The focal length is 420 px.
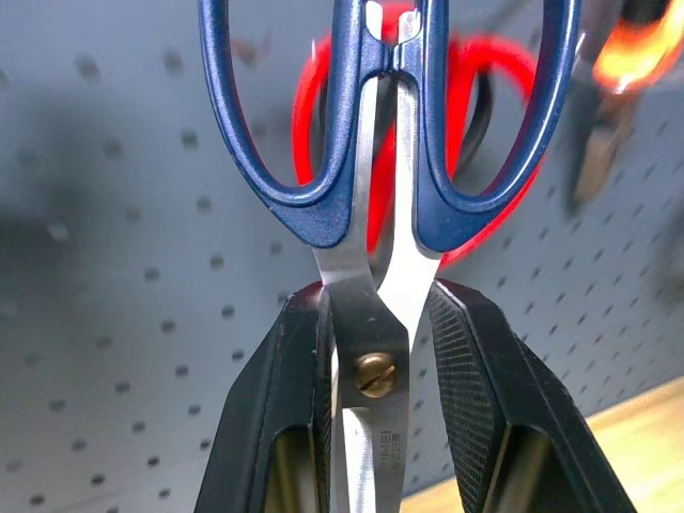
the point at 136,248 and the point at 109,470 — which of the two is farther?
the point at 109,470

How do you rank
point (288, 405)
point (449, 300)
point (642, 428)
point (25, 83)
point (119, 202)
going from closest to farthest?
point (288, 405) → point (449, 300) → point (25, 83) → point (119, 202) → point (642, 428)

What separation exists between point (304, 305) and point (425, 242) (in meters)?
0.028

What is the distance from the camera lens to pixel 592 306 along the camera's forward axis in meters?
0.278

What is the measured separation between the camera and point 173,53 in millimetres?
140

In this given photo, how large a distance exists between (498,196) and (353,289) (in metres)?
0.036

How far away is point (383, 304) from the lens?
0.092 m

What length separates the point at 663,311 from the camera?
31.4 cm

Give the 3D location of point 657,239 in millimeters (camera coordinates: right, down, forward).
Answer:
(205, -13, 268)

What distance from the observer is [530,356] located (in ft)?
0.236

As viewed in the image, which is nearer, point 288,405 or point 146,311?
point 288,405

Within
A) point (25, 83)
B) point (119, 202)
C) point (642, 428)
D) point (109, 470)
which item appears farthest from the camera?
point (642, 428)

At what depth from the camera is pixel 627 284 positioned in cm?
28.0

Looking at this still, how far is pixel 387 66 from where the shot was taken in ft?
0.262

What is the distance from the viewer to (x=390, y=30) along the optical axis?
8.0 cm

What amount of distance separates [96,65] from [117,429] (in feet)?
0.537

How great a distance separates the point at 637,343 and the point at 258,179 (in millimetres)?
355

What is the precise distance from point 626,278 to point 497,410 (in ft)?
0.890

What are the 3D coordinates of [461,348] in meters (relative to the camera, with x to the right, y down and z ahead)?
(0.022, 0.016, 0.077)

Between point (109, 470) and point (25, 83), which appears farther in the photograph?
point (109, 470)

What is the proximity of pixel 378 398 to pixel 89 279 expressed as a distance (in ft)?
0.421

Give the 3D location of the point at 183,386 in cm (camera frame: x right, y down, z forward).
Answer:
(-7.6, 6.1, 20.3)

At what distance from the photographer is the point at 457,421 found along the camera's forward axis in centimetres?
8.1
